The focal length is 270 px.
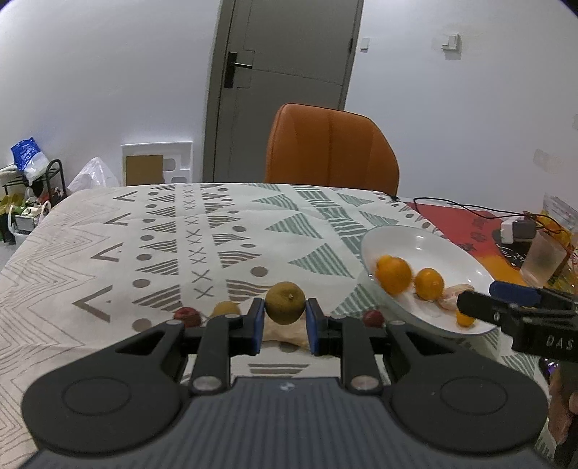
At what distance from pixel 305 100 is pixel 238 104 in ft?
1.417

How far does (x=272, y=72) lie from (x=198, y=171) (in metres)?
0.788

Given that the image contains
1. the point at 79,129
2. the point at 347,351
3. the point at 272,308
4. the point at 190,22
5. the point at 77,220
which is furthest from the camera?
the point at 79,129

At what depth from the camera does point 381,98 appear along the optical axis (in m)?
1.297

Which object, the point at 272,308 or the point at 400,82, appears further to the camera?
the point at 400,82

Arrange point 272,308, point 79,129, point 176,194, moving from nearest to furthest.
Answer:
point 272,308
point 176,194
point 79,129

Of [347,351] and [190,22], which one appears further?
[190,22]

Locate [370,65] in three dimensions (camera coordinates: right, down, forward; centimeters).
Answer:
(51.0, -107.2, 133.5)

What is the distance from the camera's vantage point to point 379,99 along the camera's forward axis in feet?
4.304

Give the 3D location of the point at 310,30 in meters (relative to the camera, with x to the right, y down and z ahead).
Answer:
(0.148, -1.326, 1.311)

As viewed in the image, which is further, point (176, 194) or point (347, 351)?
point (176, 194)

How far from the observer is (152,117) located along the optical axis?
135.5cm

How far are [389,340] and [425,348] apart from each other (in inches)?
0.61

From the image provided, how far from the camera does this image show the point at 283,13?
120.6 cm

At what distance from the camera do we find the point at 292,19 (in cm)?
124.3

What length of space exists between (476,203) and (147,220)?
104.6cm

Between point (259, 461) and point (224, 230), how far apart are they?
33.2 cm

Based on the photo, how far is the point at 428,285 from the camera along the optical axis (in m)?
0.278

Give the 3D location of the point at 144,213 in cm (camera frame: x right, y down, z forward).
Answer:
(-21.5, -4.1, 36.5)

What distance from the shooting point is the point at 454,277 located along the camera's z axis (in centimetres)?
33.1

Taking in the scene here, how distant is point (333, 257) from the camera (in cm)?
34.2

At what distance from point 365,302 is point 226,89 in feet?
5.095

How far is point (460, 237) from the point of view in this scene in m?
0.497
